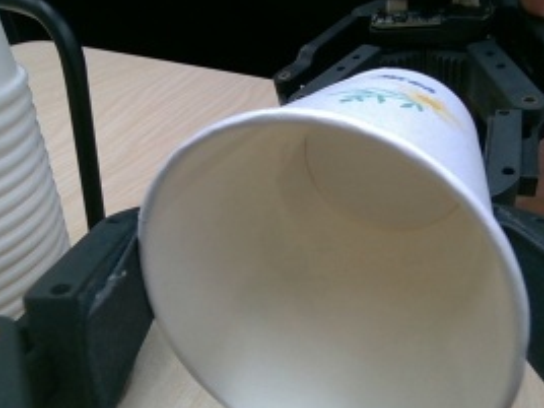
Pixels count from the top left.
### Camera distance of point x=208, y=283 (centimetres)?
Somewhere near 9.2 cm.

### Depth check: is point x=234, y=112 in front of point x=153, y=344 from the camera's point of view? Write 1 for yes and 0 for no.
0

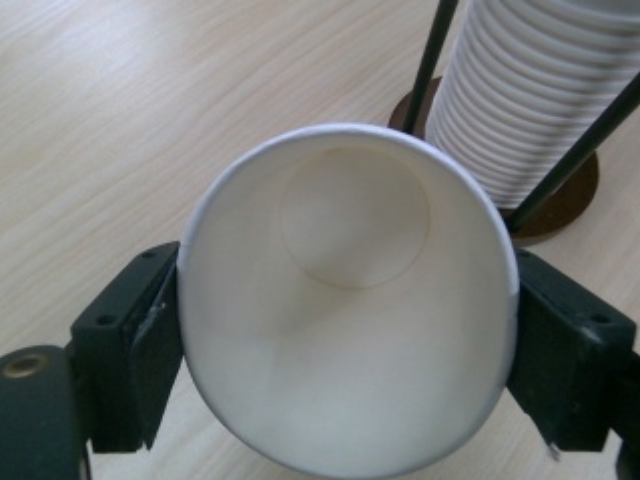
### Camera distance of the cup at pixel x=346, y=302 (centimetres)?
Somewhere near 12.9 cm.

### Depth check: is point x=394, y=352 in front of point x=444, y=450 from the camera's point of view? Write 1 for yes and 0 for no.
0

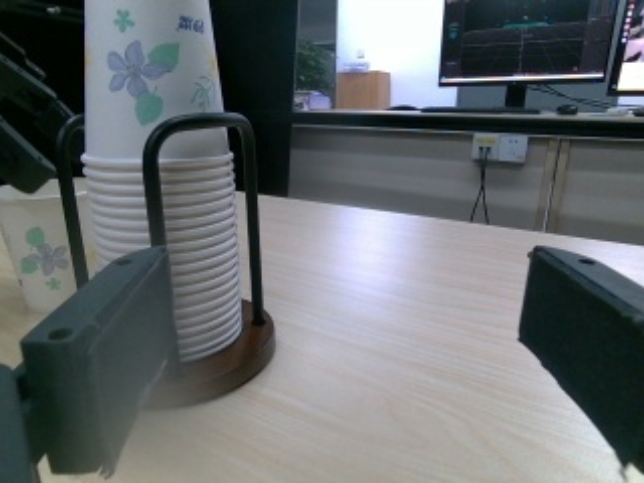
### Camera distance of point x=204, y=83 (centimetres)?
Somewhere near 19.4 cm.

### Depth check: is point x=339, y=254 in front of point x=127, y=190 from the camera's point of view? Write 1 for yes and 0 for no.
0

